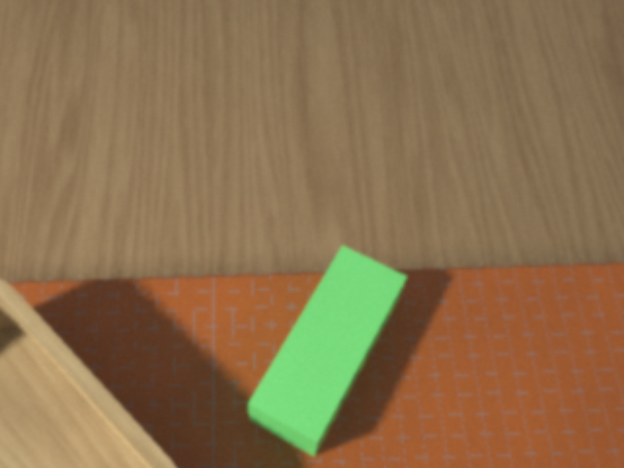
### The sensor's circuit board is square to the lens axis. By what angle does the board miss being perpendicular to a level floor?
60°

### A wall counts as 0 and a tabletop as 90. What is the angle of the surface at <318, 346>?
90°

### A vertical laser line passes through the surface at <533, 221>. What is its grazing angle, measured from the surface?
90°

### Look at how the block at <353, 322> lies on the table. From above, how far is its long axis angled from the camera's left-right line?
62°

